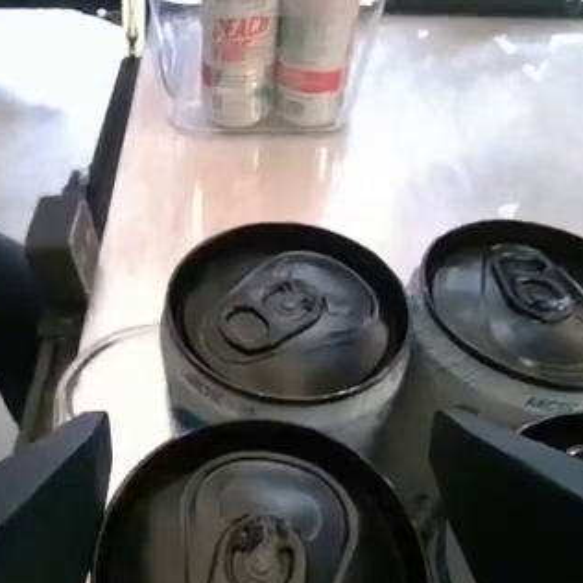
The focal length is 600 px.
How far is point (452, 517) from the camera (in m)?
0.10
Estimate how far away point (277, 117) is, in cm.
45.5
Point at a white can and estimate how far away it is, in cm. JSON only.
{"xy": [242, 35], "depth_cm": 42.1}
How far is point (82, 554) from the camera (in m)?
0.09
